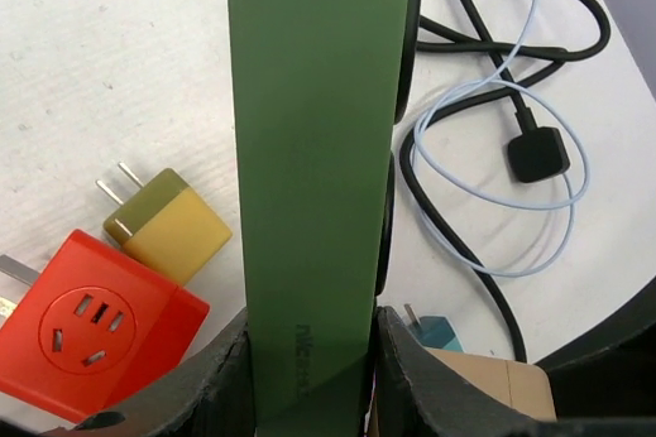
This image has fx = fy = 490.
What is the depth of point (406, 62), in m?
0.103
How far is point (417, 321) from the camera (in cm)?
30.2
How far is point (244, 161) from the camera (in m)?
0.092
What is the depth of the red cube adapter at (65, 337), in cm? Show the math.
Physical span ≈ 5.8 cm
Edges: (29, 402), (115, 250)
Span in the image = √((115 − 29)² + (402 − 250)²) = 175 px
Distance from the camera = focal length × physical span ÷ span in the image = 490 × 5.8 ÷ 175 = 16.2 cm
